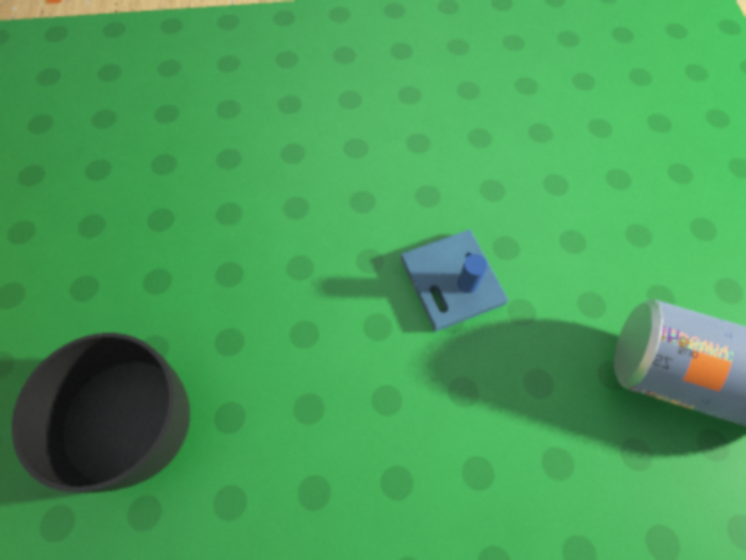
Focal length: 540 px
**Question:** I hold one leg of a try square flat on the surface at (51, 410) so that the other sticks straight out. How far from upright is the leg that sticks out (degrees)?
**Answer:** 83°

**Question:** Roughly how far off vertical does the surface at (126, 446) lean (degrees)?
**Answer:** 90°

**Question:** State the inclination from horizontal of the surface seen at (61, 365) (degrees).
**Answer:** 87°

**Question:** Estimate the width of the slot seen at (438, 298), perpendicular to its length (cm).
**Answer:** 0.8cm

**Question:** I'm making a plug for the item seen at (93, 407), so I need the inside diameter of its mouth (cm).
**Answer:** 9.4cm

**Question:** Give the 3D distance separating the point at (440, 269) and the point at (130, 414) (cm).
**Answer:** 25.6cm

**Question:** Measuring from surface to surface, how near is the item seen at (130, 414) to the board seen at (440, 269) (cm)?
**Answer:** 18.7cm

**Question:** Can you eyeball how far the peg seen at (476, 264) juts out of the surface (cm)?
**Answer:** 3.5cm

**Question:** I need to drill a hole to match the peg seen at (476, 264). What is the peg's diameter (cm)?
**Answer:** 1.7cm

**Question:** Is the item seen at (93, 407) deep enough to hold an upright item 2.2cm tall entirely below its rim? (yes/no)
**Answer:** yes

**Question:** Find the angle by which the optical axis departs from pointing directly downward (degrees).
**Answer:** 24°

